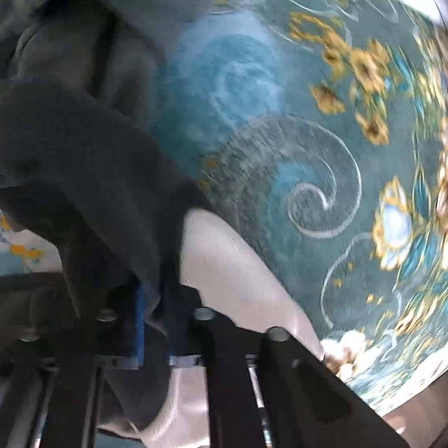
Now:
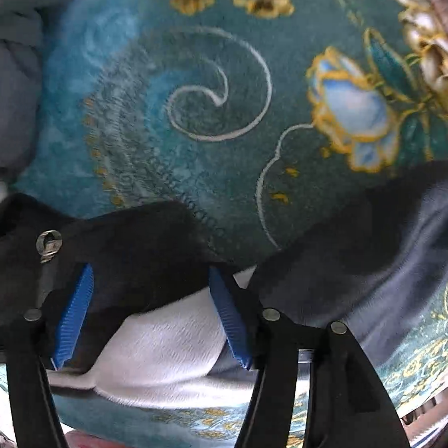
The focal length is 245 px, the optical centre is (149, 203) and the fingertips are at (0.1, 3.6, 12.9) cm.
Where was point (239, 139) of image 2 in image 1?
[328, 238]
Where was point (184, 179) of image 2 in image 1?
[281, 262]
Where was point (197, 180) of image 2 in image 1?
[291, 264]
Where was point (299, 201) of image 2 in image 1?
[347, 285]
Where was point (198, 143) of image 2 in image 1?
[302, 235]
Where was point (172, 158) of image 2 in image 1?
[278, 244]
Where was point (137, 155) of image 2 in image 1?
[248, 233]
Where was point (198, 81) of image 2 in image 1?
[316, 182]
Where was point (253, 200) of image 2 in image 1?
[322, 282]
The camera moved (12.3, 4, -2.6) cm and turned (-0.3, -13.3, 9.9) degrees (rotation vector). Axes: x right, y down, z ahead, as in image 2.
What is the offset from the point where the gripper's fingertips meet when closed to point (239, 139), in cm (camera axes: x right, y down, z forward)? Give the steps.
Same point in image 1: (328, 238)
Lens distortion: too large to triangulate
Depth by eye ≈ 14.6 cm
Right of the camera ≈ 5.8 cm
Down from the camera ≈ -4.1 cm
From the fingertips = (right, down, depth) − fingertips = (5.8, -4.1, 14.6) − (0.1, 3.6, 12.9) = (5.7, -7.7, 1.7) cm
Would closing now pinch that exact spot? no
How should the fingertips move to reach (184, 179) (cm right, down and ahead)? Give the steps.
Same point in image 1: (281, 262)
Lens distortion: too large to triangulate
Depth by eye ≈ 16.5 cm
Right of the camera = (x − centre x) × depth / focal length = (184 − 149) × 16.5 / 245 = 2.4 cm
Down from the camera = (y − centre y) × depth / focal length = (179 − 203) × 16.5 / 245 = -1.6 cm
From the fingertips = (right, down, depth) − fingertips = (2.4, -1.6, 16.5) − (0.1, 3.6, 12.9) = (2.3, -5.2, 3.6) cm
Would closing now pinch that exact spot? no
